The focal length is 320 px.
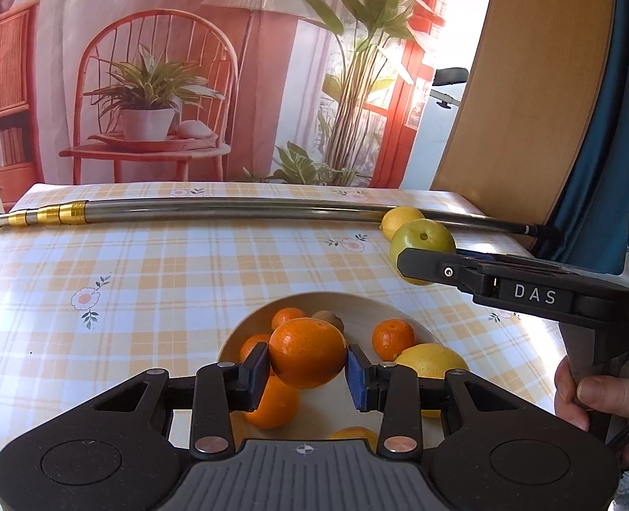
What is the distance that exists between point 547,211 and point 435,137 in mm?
643

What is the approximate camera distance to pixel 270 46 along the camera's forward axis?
24.56 inches

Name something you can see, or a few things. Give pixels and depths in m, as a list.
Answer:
- bowl (333, 299): 0.288 m
- orange (307, 352): 0.132 m

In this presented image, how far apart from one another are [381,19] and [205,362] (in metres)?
0.815

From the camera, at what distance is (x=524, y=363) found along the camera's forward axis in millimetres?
296

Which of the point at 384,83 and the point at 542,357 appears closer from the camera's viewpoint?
the point at 542,357

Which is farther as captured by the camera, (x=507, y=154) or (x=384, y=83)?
(x=384, y=83)

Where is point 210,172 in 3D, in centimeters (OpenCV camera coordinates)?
(-26.7, -21.7, 78.5)

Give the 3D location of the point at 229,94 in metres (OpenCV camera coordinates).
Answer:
(-0.199, -0.386, 0.677)

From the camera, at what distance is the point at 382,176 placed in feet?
2.930

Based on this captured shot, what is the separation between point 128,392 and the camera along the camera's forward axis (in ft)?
0.248

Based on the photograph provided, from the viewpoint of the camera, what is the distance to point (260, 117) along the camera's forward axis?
734 millimetres

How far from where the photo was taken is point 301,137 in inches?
31.09

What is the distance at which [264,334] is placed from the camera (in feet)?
0.752

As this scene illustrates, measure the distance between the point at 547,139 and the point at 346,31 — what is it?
1.754 feet

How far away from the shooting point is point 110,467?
0.140 feet

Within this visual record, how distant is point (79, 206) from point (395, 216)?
418 millimetres

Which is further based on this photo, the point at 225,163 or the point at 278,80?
the point at 225,163
